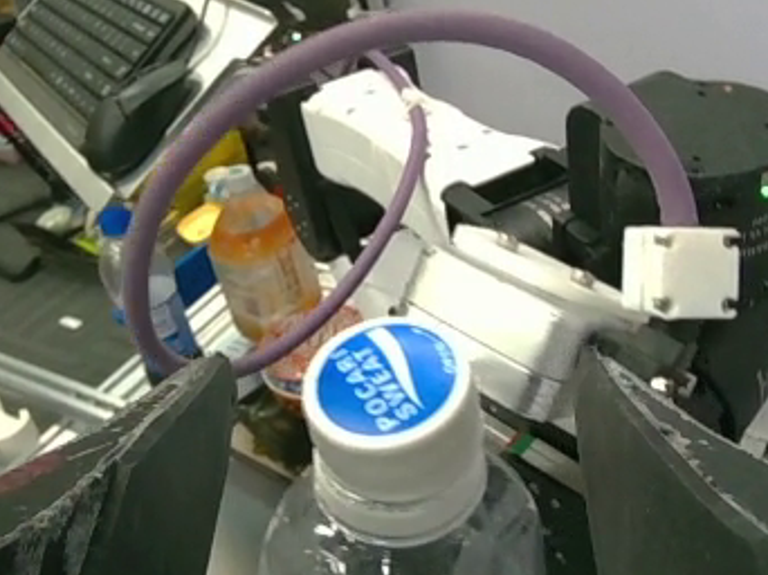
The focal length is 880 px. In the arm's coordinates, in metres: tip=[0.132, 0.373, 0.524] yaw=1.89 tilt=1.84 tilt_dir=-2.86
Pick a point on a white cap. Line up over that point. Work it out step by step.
White cap: at (389, 391)
Spot straight below the gripper: (404, 373)
Gap right in the picture ≈ -0.003 m
Gap up in the picture ≈ -0.004 m
Picture right, in the arm's axes = (cos(yaw), sin(yaw)) = (cos(1.89), sin(1.89)) = (-0.314, 0.949)
Picture up, in the arm's axes = (-sin(yaw), cos(yaw)) = (-0.949, -0.314)
Move = gap right × picture right + gap up × picture up = -0.003 × (-0.314, 0.949) + (-0.004) × (-0.949, -0.314) = (0.005, -0.002) m
Target = tip + move = (0.132, 0.373) + (0.005, -0.002) = (0.137, 0.371) m
Distance to move = √(0.005² + (-0.002)²) = 0.005 m
Already lined up (within 0.02 m)? 0.005 < 0.02, so yes
